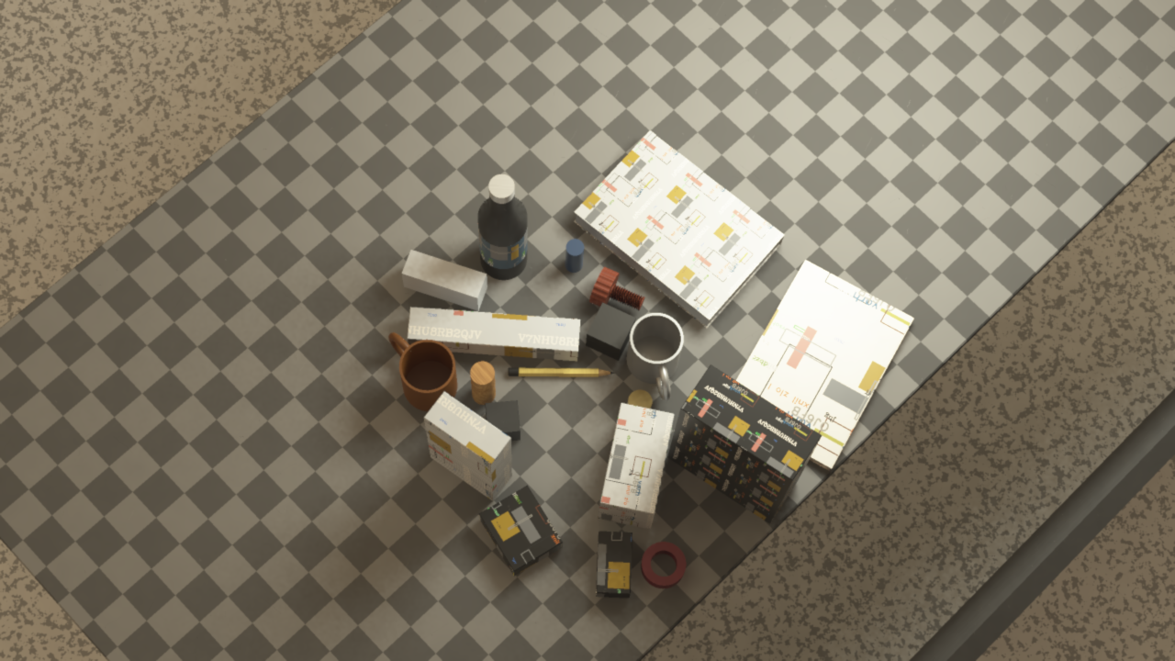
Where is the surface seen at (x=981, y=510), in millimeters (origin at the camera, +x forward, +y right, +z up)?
(3037, 631, -289)

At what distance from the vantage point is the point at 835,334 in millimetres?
2382

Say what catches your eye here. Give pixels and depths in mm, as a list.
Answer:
- book (678, 229): 2402 mm

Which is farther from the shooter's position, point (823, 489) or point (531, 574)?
point (823, 489)

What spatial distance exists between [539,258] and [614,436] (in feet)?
0.932

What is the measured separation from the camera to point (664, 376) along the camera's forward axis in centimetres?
229.6

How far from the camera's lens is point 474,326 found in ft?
7.692

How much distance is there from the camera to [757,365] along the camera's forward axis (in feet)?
7.761

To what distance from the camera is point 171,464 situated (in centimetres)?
231.5

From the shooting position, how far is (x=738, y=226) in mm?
2406

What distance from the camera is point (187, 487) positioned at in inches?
90.81

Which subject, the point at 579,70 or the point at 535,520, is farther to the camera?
the point at 579,70

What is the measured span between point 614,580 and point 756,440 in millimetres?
268

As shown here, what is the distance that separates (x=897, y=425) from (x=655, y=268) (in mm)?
844

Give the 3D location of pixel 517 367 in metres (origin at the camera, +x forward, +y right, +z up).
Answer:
(2.361, -0.087, -0.046)

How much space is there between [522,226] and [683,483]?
1.220 ft

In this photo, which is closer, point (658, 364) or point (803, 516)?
point (658, 364)

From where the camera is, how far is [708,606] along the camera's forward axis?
9.754 feet
